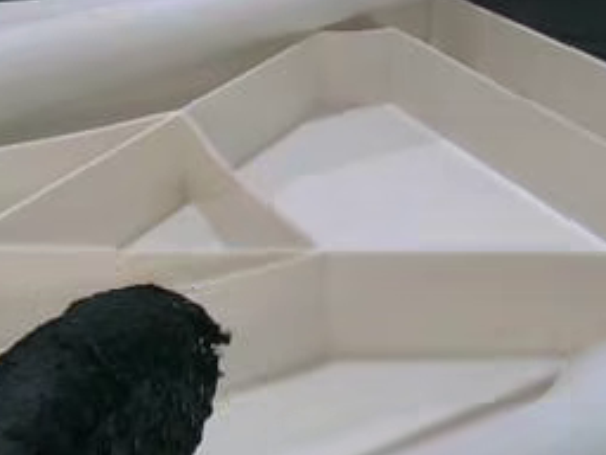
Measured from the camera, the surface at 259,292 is 24.5 centimeters away.
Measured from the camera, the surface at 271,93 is 37.4 centimeters away.
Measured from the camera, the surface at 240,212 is 30.4 centimeters away.
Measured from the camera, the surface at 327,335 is 25.5 centimeters away.
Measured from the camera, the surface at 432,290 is 25.1 centimeters away.
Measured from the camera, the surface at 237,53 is 38.1 centimeters away.
